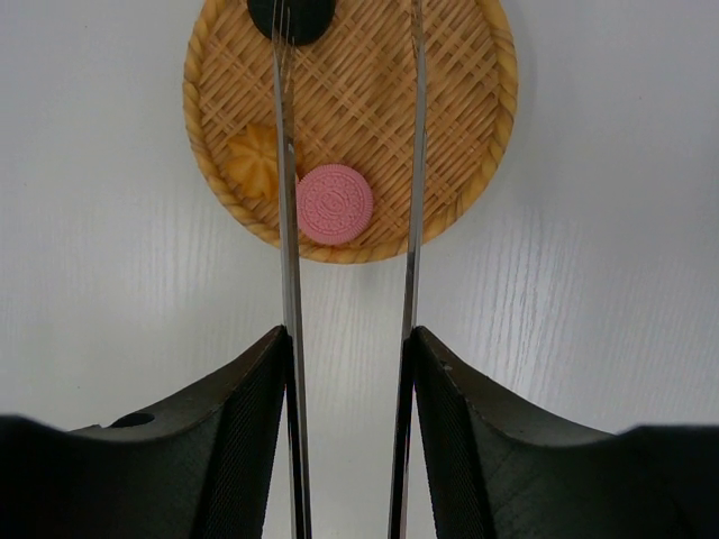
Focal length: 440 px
**Question:** how far to the pink cookie from the fingertips
**Answer:** 108 millimeters

**Question:** how far to the food at column 251, row 167 from the fingertips
**Answer:** 128 millimeters

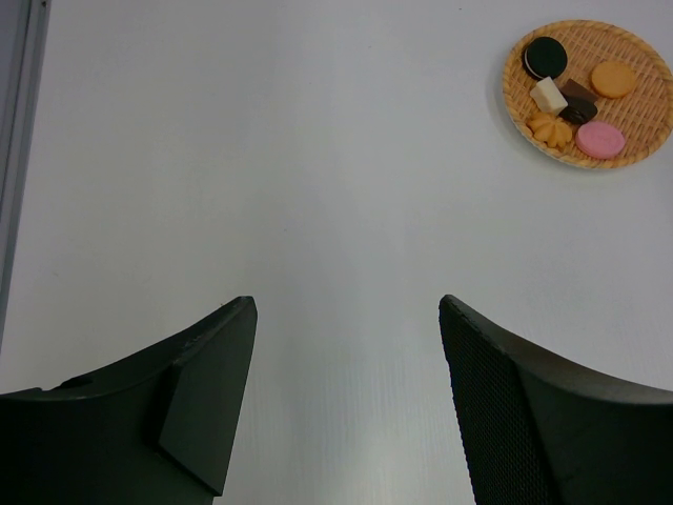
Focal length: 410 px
**Question:** how far to the woven tray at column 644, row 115 from the fingertips
**Answer:** 437 millimeters

**Question:** how far to the pink cookie from the fingertips
**Answer:** 379 millimeters

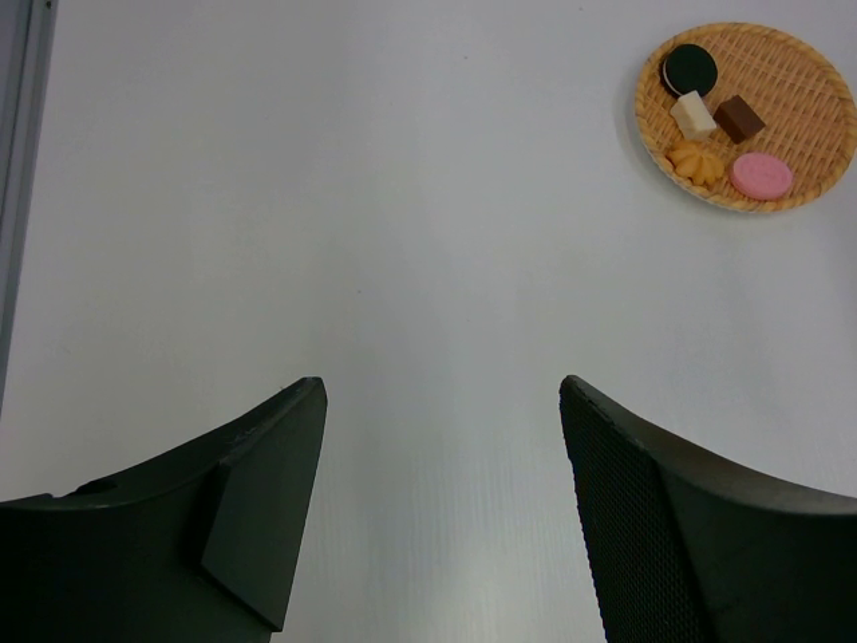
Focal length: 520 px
**Question:** how far to the food at column 759, row 174 from the fingertips
**Answer:** 381 millimeters

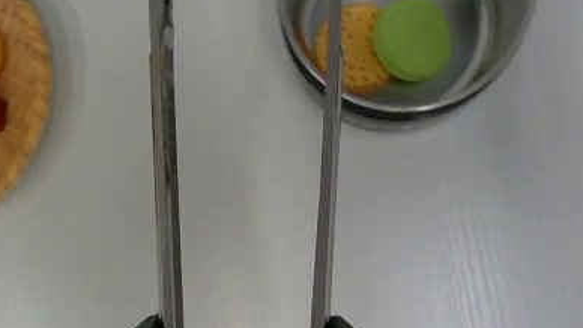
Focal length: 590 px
**Question:** how far to the green cookie from the fingertips
**Answer:** 222 millimeters

